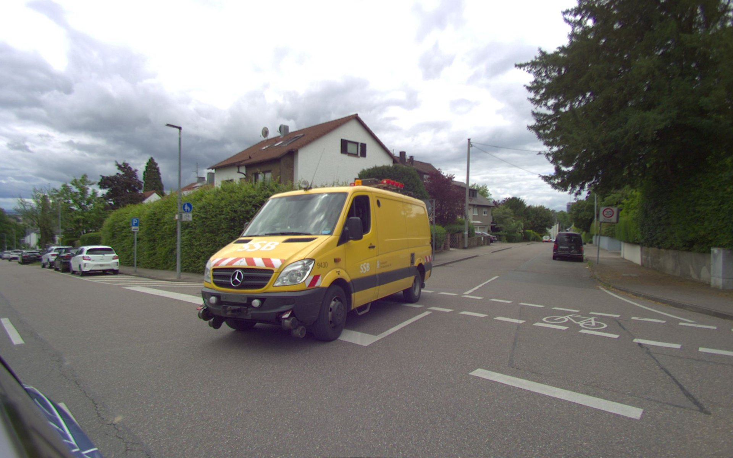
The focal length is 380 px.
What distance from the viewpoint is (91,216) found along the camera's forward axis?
48.4 meters

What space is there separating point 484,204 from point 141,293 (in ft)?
208

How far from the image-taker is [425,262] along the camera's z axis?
29.1ft

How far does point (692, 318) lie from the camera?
7.39 meters

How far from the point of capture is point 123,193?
55.5 metres

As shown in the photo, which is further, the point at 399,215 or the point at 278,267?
the point at 399,215

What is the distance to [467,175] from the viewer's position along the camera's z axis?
105 feet

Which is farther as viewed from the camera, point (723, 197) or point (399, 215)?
point (723, 197)

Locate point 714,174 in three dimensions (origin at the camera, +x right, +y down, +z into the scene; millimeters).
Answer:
(10618, -1548, 11445)

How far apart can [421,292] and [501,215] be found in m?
52.4

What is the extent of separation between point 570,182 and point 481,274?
4.73 metres

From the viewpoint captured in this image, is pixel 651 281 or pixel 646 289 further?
pixel 651 281

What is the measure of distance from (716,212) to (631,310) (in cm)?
620

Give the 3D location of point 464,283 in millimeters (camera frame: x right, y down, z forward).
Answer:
(3424, 1807, 12654)

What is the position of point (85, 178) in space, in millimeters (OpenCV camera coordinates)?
(-35739, -6244, 49511)

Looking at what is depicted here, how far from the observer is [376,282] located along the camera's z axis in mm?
6491

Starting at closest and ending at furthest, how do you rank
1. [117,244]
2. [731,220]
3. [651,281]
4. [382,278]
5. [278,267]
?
1. [278,267]
2. [382,278]
3. [731,220]
4. [651,281]
5. [117,244]

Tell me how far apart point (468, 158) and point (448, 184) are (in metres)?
2.65

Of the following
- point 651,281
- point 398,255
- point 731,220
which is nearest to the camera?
point 398,255

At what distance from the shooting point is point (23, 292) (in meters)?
13.1

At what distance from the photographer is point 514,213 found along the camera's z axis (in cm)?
7041

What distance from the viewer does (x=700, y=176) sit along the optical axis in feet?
40.9

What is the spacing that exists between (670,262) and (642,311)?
10.6 metres
